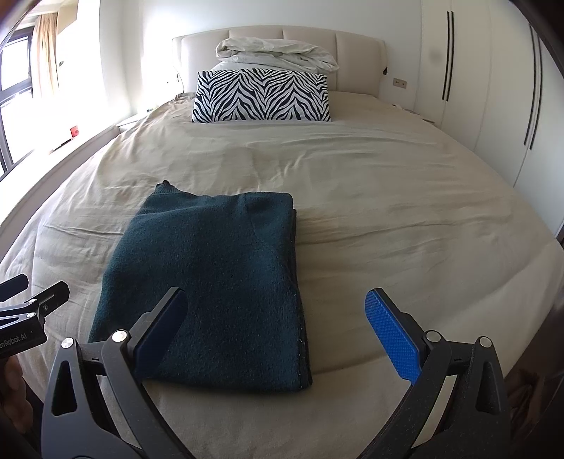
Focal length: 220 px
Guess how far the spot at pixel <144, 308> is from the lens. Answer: about 18.7 cm
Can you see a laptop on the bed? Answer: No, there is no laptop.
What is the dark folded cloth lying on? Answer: The dark folded cloth is lying on the bed's beige sheet.
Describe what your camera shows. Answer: A bedroom with a beige-sheeted bed holding a dark folded cloth, a zebra-striped pillow and pale bedding by the headboard, with a window on the left, white wardrobes on the right and black-and-blue gripper fingers in front.
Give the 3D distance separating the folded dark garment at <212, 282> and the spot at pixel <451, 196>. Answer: about 51.6 cm
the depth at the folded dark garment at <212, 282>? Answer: about 21.3 cm
